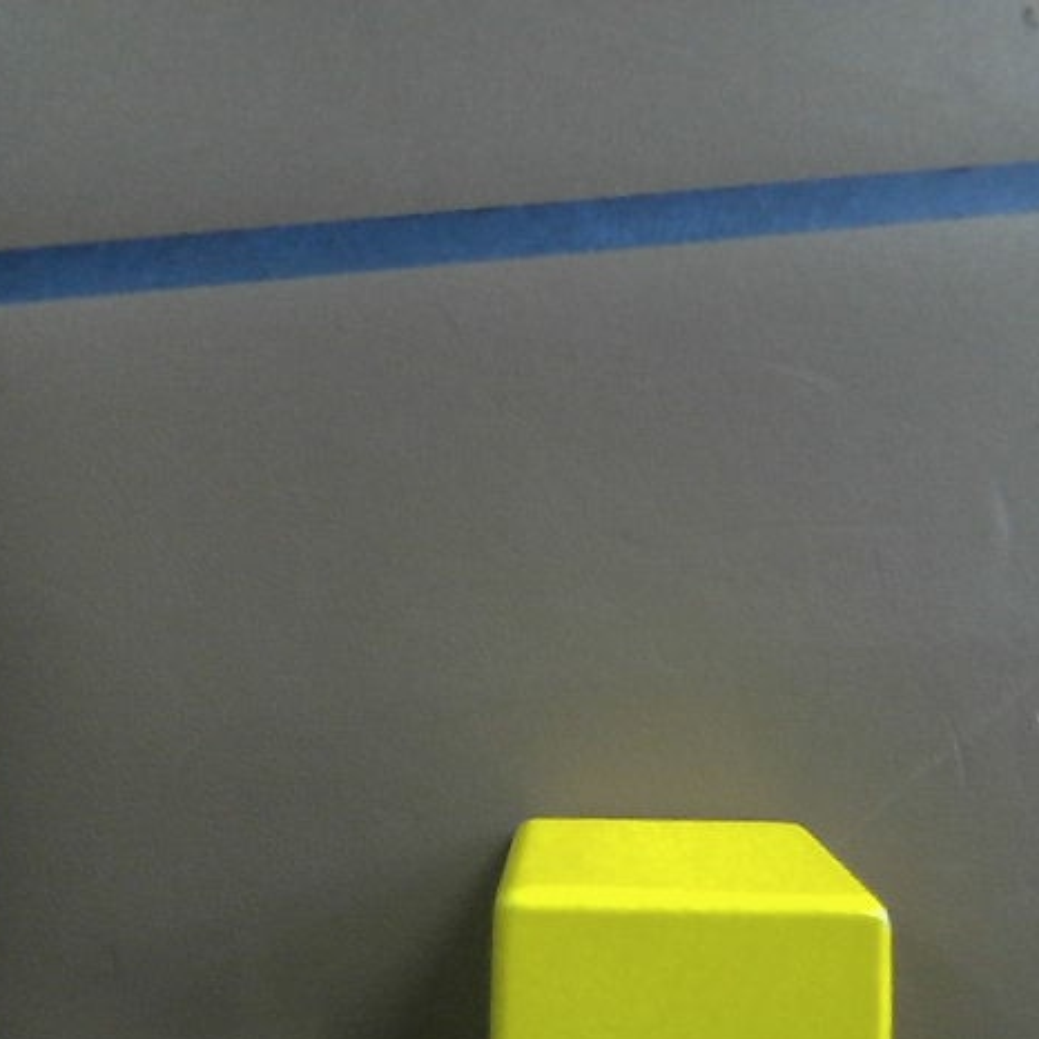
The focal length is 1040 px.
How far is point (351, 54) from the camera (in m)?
0.19
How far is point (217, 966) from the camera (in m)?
0.17
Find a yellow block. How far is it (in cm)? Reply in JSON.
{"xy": [694, 948], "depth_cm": 12.9}
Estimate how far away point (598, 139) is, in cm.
18.9
